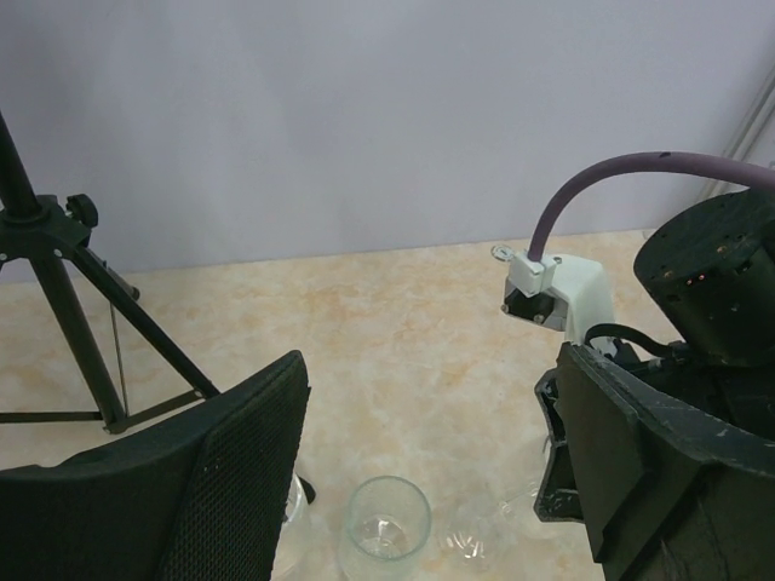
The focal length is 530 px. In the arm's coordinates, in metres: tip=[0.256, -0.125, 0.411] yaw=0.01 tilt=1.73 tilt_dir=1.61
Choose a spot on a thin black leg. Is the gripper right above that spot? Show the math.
Thin black leg: at (82, 259)
Spot straight below the gripper: below the picture
Error right in the picture ≈ -0.229 m
Error up in the picture ≈ 0.187 m
Picture right, in the arm's axes = (cos(yaw), sin(yaw)) = (cos(0.01), sin(0.01)) = (1.000, 0.010)
Picture up, in the arm's axes = (-sin(yaw), cos(yaw)) = (-0.010, 1.000)
Move = error right · picture right + error up · picture up = -0.229 · (1.000, 0.010) + 0.187 · (-0.010, 1.000) = (-0.231, 0.185) m
New position = tip + move = (0.256, -0.125) + (-0.231, 0.185) = (0.025, 0.060) m
Distance to move = √((-0.231)² + 0.185²) = 0.296 m
Lined up (within 0.02 m)? 0.296 ≥ 0.02, so no
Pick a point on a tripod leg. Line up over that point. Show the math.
Tripod leg: at (55, 281)
Spot straight below the gripper: below the picture
Error right in the picture ≈ -0.257 m
Error up in the picture ≈ 0.190 m
Picture right, in the arm's axes = (cos(yaw), sin(yaw)) = (cos(0.01), sin(0.01)) = (1.000, 0.010)
Picture up, in the arm's axes = (-sin(yaw), cos(yaw)) = (-0.010, 1.000)
Move = error right · picture right + error up · picture up = -0.257 · (1.000, 0.010) + 0.190 · (-0.010, 1.000) = (-0.259, 0.187) m
New position = tip + move = (0.256, -0.125) + (-0.259, 0.187) = (-0.003, 0.062) m
Distance to move = √((-0.259)² + 0.187²) = 0.319 m
Lined up to begin with (within 0.02 m)? 0.319 ≥ 0.02, so no
